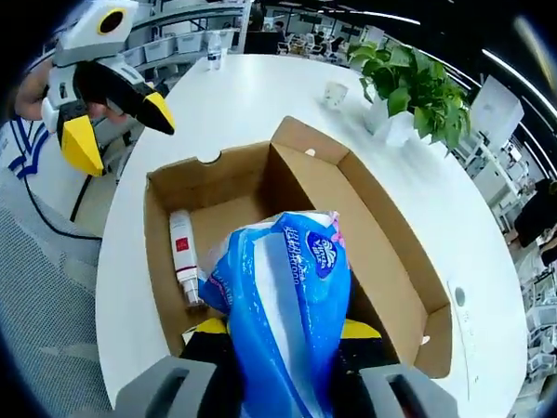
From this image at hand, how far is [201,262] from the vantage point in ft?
0.717

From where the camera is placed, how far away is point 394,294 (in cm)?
16.6

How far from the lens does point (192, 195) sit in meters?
0.234

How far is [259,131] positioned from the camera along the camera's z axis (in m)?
0.407

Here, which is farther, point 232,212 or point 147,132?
point 147,132

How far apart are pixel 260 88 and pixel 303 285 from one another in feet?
2.240

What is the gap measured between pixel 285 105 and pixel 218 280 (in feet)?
1.789

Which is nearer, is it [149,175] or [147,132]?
[149,175]

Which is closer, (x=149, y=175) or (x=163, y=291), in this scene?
(x=163, y=291)

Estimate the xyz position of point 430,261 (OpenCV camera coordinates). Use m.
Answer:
(0.210, 0.069, 0.206)

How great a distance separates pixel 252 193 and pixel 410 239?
0.241 m

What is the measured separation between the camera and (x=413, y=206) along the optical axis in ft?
1.136

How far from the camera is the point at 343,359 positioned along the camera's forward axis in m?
0.056

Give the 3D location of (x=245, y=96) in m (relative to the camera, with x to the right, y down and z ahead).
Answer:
(-0.102, -0.348, 0.528)

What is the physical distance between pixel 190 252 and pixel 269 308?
0.159 m

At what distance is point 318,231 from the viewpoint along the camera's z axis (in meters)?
0.089

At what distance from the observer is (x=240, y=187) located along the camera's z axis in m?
0.267

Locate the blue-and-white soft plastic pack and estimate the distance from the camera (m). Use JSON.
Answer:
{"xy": [282, 312], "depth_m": 0.069}
